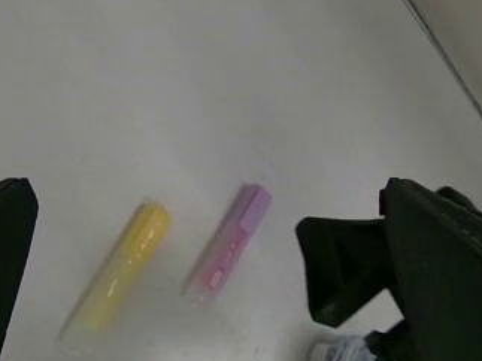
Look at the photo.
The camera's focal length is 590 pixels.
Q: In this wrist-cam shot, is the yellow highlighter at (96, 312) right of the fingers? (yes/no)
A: No.
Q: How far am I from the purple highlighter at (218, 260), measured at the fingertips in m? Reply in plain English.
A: Estimated at 0.316m.
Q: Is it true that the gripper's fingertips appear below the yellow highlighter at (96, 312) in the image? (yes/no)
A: No.
